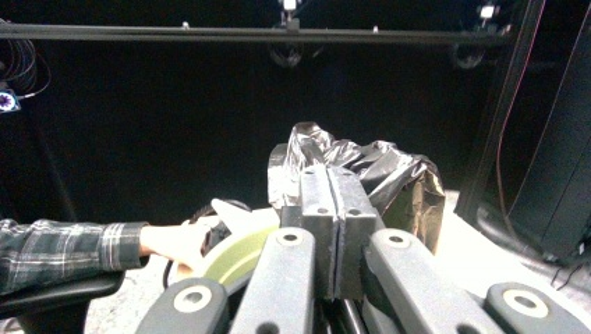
camera distance: the spot at pixel (25, 194) less than the spot at pixel (114, 285)? -> nope
How far are the spot at pixel (237, 84) and the spot at pixel (55, 106) from each other in m? No need to be exact. Just the number. -> 0.66
Determine the distance from the spot at pixel (25, 194) to the spot at pixel (226, 28). Answer in m. No need to be exact. Just the number. -> 1.05
Is the spot at pixel (237, 84) nearer to the camera than the spot at pixel (226, 28), or the other way round? -> spot at pixel (226, 28)
